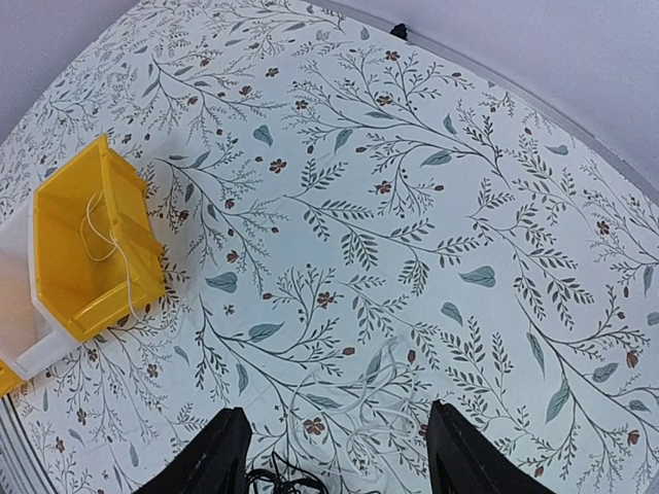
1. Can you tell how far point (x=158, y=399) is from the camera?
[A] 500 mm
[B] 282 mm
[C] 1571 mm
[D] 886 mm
B
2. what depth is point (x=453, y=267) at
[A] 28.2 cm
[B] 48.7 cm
A
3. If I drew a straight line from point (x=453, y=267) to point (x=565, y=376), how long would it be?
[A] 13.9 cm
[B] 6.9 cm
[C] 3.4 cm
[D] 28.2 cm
A
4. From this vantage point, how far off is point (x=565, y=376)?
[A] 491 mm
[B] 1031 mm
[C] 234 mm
C
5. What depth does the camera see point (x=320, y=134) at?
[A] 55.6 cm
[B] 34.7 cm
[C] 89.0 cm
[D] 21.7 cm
B
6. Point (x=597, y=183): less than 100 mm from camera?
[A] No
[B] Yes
A
